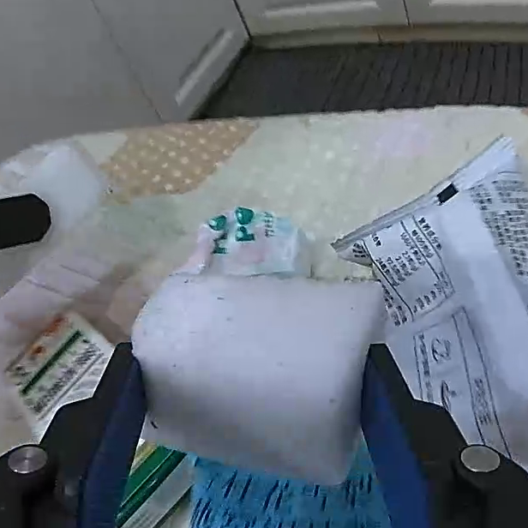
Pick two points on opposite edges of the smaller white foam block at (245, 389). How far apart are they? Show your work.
True span ≈ 4.6 cm
Edge pixels: (232, 465), (266, 276)
Span in the image = √((266 − 232)² + (465 − 276)²) = 192 px
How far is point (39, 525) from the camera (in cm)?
6.5
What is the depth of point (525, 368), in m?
0.13
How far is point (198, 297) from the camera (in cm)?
12.3
